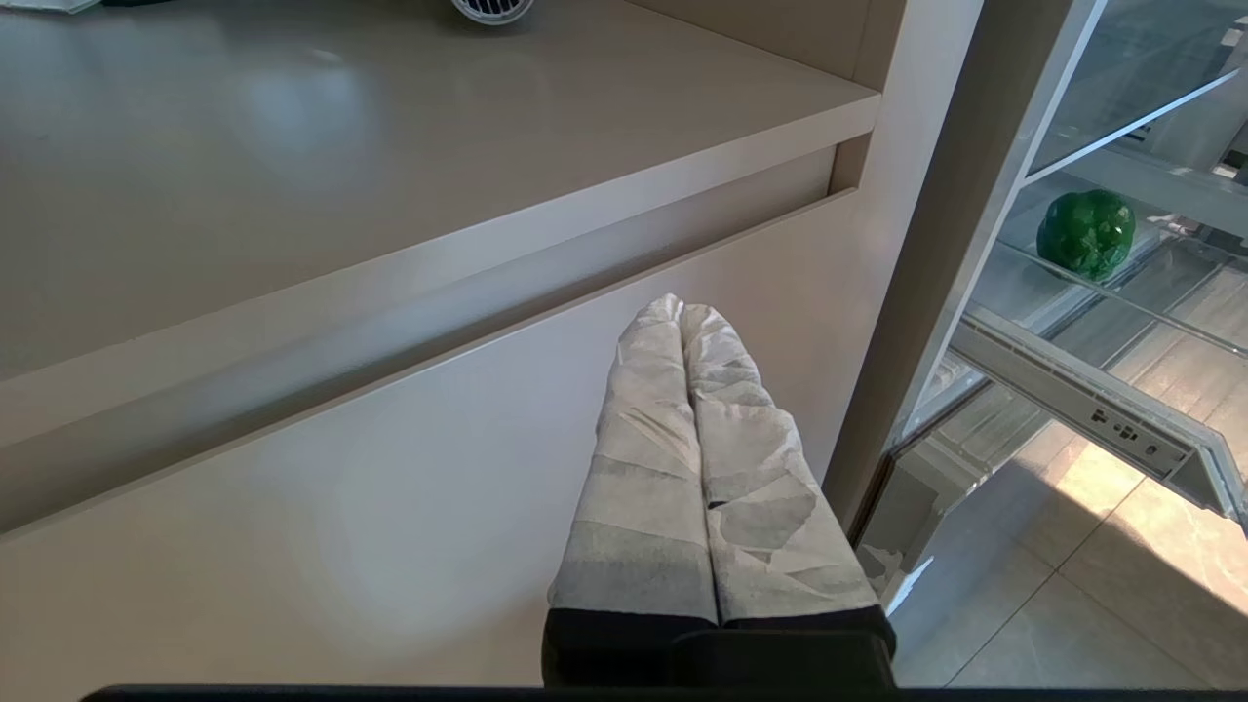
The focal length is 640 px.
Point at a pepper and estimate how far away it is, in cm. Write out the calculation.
Location: (1085, 232)
Edge pixels: (1071, 271), (1104, 190)
Size in the image = √((1104 - 1071)² + (271 - 190)²) = 87 px
Actual size ≈ 8.1 cm
Depth = focal length × actual size / size in the image = 640 × 8.1 / 87 = 59.6 cm
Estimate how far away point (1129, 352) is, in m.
0.607
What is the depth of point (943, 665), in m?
1.239
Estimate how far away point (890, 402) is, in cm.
50.4
